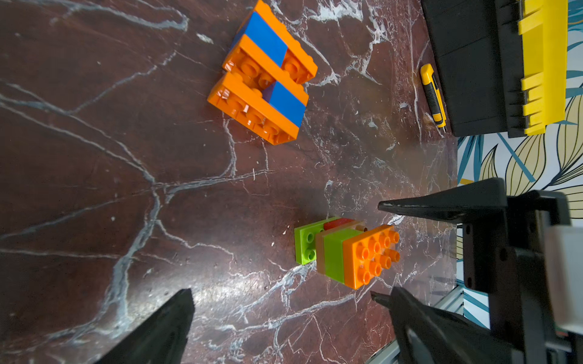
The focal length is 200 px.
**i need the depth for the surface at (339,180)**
242 mm

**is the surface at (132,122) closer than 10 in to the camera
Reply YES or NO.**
YES

